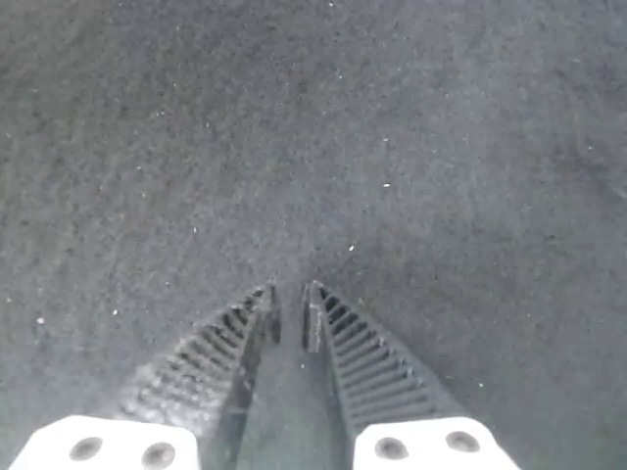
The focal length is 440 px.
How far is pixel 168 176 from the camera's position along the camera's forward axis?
145mm

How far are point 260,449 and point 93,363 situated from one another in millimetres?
60

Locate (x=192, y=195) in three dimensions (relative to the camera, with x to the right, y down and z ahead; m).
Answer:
(-0.039, -0.011, 0.150)

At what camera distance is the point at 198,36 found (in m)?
0.148

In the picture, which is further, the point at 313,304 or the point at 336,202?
the point at 336,202

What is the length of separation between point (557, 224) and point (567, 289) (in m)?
0.019

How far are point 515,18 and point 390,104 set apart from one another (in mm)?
46

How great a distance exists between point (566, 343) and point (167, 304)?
120mm

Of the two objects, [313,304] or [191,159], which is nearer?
[313,304]

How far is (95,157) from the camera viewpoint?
14.8 centimetres

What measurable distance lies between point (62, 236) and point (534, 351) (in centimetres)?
15.2

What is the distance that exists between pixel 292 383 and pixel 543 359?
0.242 feet

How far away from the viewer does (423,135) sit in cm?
14.7

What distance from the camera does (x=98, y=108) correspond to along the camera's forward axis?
0.149 metres

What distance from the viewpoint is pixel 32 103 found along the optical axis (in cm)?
15.1

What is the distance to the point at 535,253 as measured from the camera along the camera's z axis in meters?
0.134

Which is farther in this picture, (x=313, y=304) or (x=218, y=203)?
(x=218, y=203)

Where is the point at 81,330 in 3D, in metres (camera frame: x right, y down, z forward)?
(-0.073, 0.033, 0.144)

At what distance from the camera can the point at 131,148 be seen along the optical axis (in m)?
0.147

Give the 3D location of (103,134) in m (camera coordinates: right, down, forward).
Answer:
(-0.068, -0.031, 0.148)

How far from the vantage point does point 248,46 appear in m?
0.153
